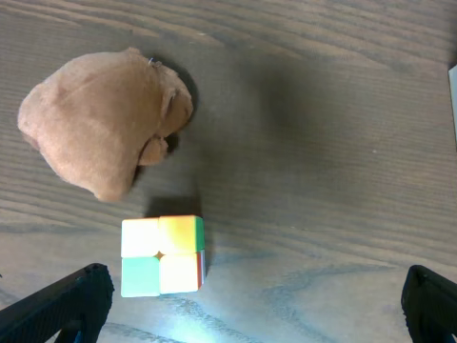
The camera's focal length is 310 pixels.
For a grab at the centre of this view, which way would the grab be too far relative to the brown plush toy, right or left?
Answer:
Right
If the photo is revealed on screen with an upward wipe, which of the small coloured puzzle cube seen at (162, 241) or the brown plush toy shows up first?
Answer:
The small coloured puzzle cube
